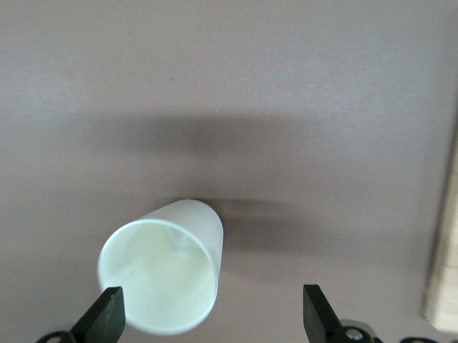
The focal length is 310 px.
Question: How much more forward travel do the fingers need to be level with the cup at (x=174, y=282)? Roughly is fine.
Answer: 5 cm

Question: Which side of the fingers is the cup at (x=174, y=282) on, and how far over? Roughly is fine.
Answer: 3 cm left

